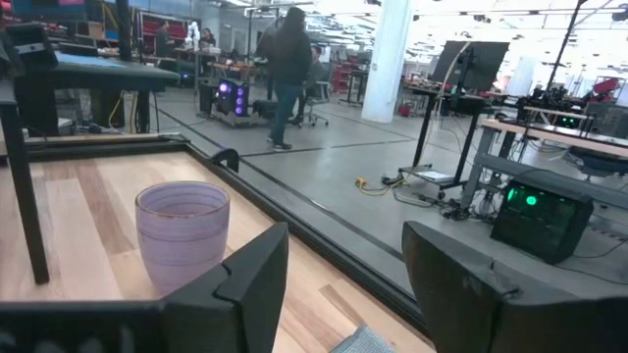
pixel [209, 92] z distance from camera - 4.81 m
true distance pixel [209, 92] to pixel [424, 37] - 3.42 m
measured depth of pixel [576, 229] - 2.20 m
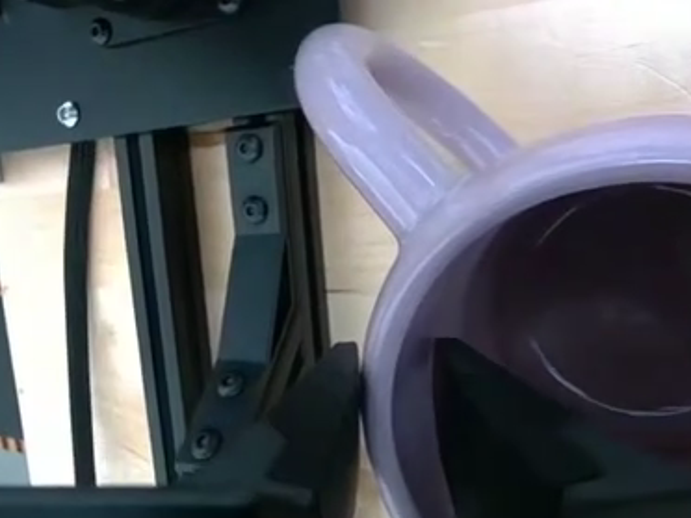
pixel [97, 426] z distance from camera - 0.27 m
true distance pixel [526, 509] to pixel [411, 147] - 0.06 m
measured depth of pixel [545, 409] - 0.08 m
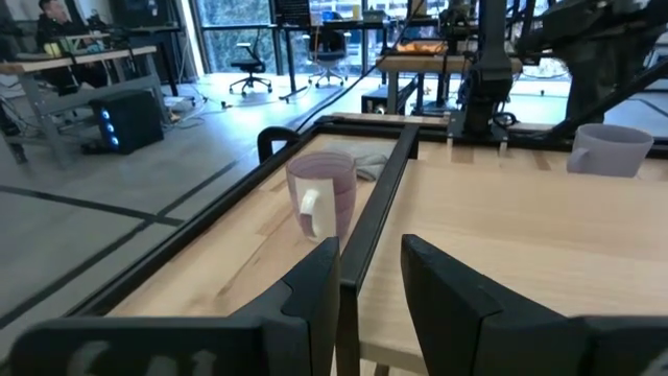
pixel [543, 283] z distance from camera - 0.17 m
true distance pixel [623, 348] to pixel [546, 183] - 0.26 m
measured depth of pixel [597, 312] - 0.15 m
